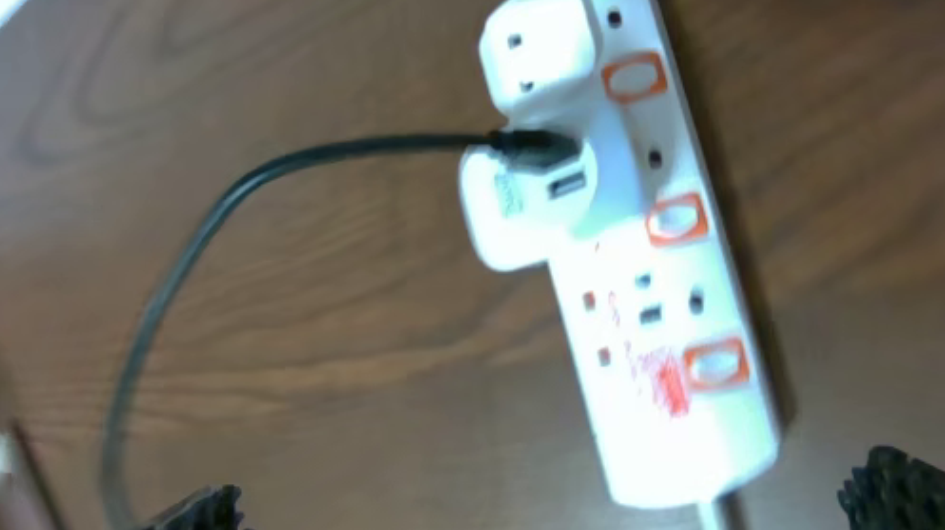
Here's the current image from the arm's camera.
How far to the left or right of where the gripper is pointing is the white adapter, in centimeters? Number only. Count left as positive.
-3
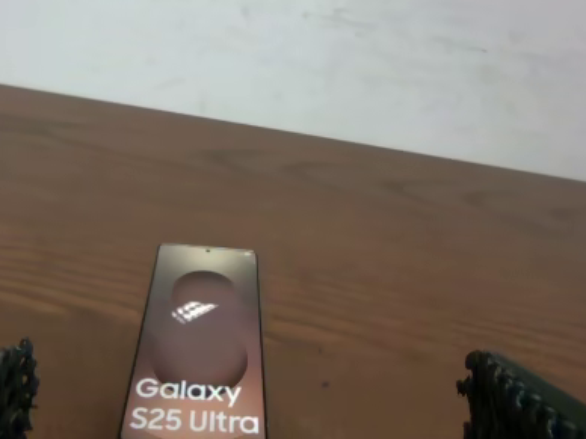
How far to the left or right of where the gripper is pointing is the phone, in centimeters? Number only. Count left as positive.
4
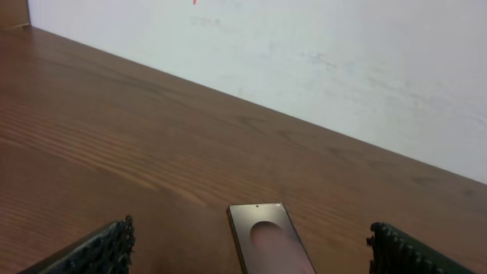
How far to the left or right of where the gripper is pointing is the phone, in centimeters? Number only. Count left as positive.
-2
